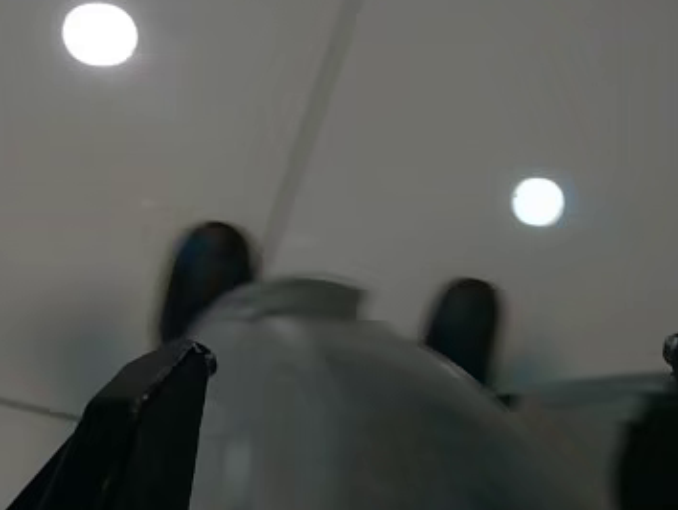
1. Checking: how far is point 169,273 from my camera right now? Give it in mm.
609 millimeters.
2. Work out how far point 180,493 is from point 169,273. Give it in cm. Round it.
52 centimeters.
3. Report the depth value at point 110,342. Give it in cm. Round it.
61 centimeters.
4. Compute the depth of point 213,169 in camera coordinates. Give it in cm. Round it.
62 centimeters.
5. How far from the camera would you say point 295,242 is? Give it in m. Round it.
0.64 meters.
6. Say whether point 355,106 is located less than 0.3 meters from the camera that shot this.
No.
